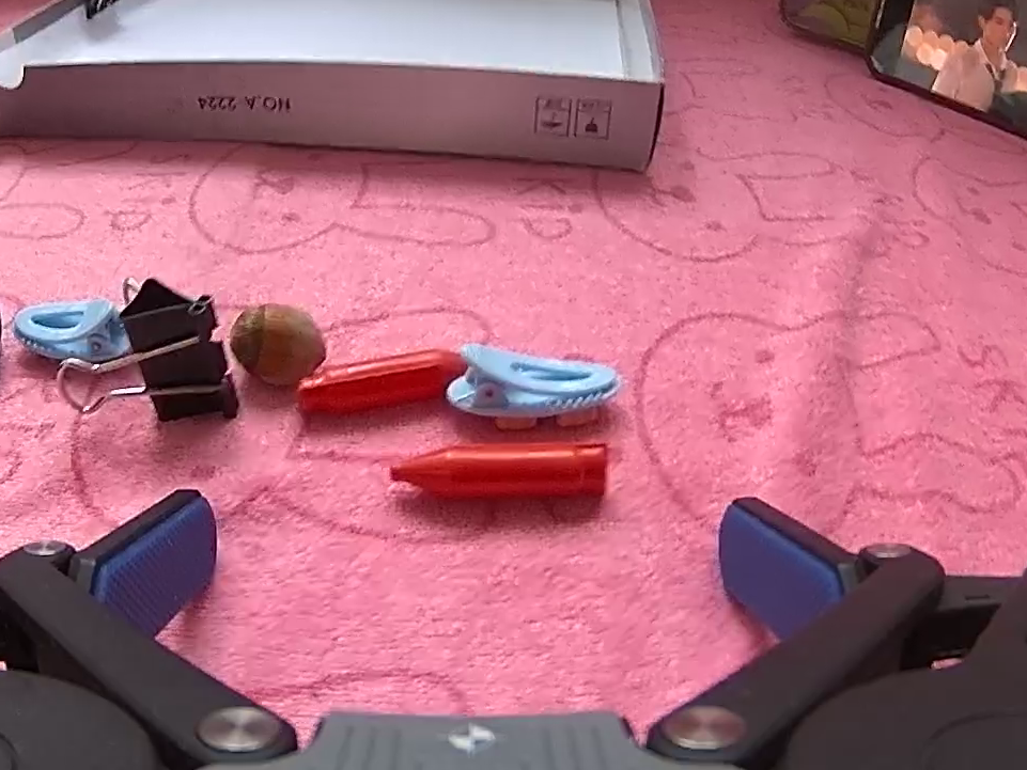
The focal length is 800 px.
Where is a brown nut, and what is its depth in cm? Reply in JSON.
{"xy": [274, 346], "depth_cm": 18.6}
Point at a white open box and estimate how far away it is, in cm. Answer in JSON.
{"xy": [313, 112], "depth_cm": 28.4}
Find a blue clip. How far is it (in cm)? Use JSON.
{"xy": [64, 327], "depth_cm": 19.7}
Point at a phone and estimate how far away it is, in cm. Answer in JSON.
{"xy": [1014, 59], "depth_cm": 33.5}
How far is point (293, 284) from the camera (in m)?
0.230
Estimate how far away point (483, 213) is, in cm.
26.2
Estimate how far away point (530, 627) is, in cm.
14.5
